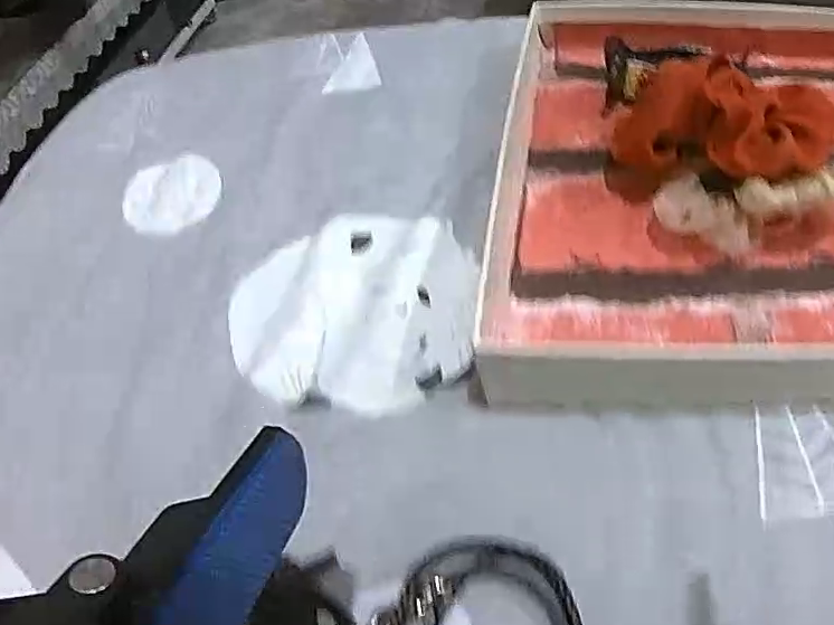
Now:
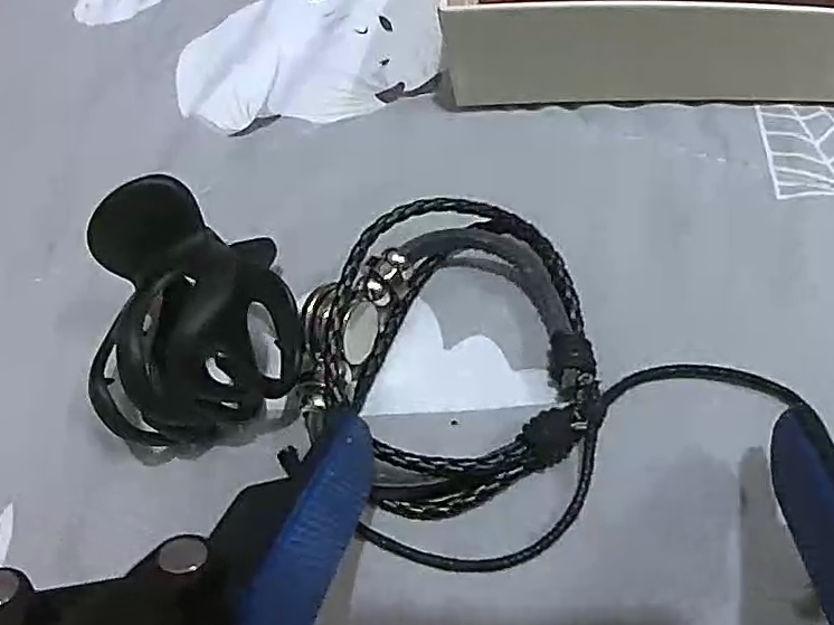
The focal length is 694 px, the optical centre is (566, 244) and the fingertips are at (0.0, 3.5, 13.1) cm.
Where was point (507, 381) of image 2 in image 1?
out of view
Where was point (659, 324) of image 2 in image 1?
out of view
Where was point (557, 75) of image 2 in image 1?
[581, 390]
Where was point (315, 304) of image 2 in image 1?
out of view
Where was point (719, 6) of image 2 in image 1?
[731, 327]
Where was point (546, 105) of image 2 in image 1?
[571, 409]
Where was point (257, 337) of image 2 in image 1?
out of view
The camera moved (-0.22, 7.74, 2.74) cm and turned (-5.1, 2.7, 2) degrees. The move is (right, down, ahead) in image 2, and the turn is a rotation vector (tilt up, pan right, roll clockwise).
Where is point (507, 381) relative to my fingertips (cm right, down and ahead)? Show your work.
In image 1: out of view, so can't triangulate
Estimated depth ≈ 14.5 cm
Right of the camera = (x - centre x) × depth / focal length = (507 - 566) × 14.5 / 694 = -1.2 cm
Down from the camera = (y - centre y) × depth / focal length = (381 - 244) × 14.5 / 694 = 2.9 cm
From the fingertips = (right, down, depth) - fingertips = (-1.2, 2.9, 14.5) - (0.0, 3.5, 13.1) = (-1.2, -0.6, 1.4) cm
Would the fingertips close on that exact spot? no
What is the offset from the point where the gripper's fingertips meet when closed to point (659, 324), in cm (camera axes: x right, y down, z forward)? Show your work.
In image 1: out of view, so can't triangulate
Estimated depth ≈ 15.4 cm
Right of the camera = (x - centre x) × depth / focal length = (659 - 566) × 15.4 / 694 = 2.1 cm
Down from the camera = (y - centre y) × depth / focal length = (324 - 244) × 15.4 / 694 = 1.8 cm
From the fingertips = (right, down, depth) - fingertips = (2.1, 1.8, 15.4) - (0.0, 3.5, 13.1) = (2.1, -1.7, 2.3) cm
Would the fingertips close on that exact spot? no
